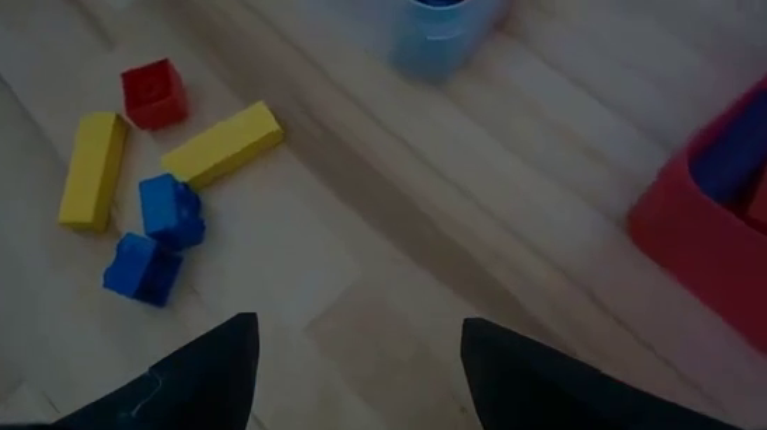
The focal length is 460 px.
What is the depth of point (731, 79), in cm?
24.6
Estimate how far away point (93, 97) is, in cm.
31.0
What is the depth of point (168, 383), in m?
0.070
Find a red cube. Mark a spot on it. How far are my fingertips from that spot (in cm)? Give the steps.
Where the fingertips would meet: pixel (367, 330), depth ≈ 10.9 cm
Red cube: pixel (154, 94), depth ≈ 27.8 cm
Ahead = object depth - fingertip depth = 27.8 - 10.9 = 16.9 cm
Right of the fingertips ≈ -11.3 cm
Down from the fingertips ≈ -11.5 cm
Distance = √(ahead² + right² + down²) = √(16.9² + (-11.3)² + (-11.5)²) = 23.4 cm
